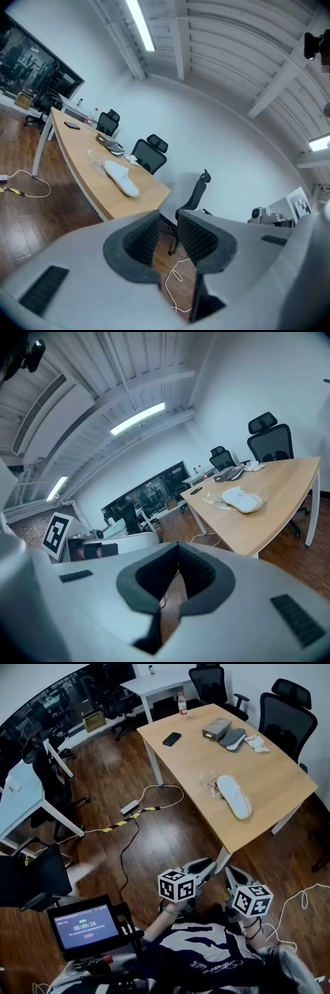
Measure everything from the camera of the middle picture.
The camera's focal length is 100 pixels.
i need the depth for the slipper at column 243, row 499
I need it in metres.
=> About 0.34 metres.
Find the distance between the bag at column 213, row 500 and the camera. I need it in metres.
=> About 0.59 metres.
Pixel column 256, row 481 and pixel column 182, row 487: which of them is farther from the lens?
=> Pixel column 182, row 487.
